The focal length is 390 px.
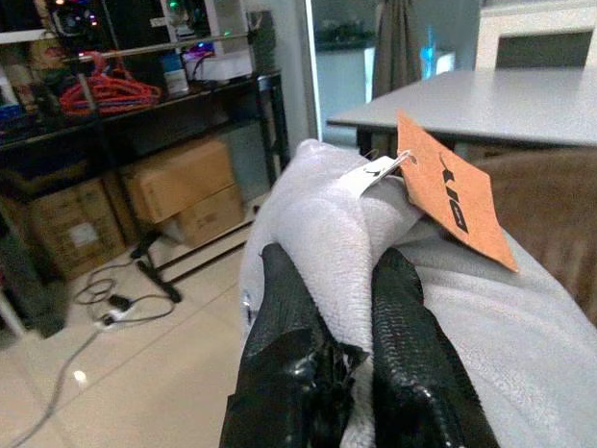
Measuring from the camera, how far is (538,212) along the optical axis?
20.34 inches

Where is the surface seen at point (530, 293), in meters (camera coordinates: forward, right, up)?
(0.112, 0.067, -0.020)

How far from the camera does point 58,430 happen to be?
104.5 centimetres

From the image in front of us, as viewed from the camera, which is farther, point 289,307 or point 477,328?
point 477,328

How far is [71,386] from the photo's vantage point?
3.820 ft

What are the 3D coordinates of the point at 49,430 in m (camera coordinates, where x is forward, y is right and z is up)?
(1.048, -0.662, -0.548)

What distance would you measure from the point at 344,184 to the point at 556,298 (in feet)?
0.291

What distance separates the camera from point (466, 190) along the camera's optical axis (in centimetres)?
13.3

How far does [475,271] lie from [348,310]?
6.8 cm

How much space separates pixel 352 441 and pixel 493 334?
5.0 centimetres

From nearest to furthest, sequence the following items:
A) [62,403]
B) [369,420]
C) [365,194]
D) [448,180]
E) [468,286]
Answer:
[369,420] → [365,194] → [468,286] → [448,180] → [62,403]

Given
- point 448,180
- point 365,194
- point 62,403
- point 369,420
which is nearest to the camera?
point 369,420

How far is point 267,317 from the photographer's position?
6.7 centimetres

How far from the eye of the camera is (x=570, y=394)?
84mm

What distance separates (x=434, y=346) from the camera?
0.197ft

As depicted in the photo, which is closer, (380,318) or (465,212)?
(380,318)

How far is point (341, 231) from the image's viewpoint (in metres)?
0.072

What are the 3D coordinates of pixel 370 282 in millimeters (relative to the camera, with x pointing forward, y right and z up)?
(65, 12, -10)

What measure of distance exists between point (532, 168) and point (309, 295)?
58.9cm

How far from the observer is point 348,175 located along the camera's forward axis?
0.098m

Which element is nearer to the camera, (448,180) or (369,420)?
(369,420)

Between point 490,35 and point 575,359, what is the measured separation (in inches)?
51.36
